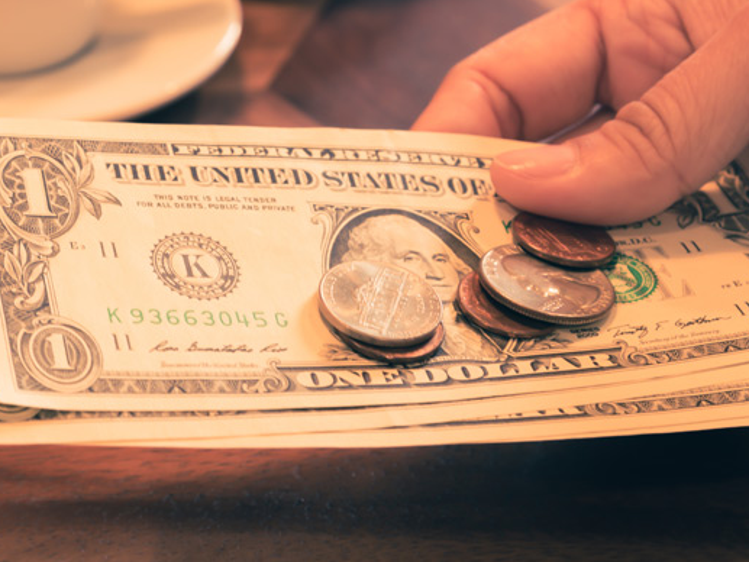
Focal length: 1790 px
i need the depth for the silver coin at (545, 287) 33.3cm
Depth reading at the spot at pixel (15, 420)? 29.6cm
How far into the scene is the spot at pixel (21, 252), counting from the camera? 32.4cm
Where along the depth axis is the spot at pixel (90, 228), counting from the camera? 33.1cm
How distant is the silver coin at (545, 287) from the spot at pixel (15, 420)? 10.2cm
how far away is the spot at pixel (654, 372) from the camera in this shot 32.4cm
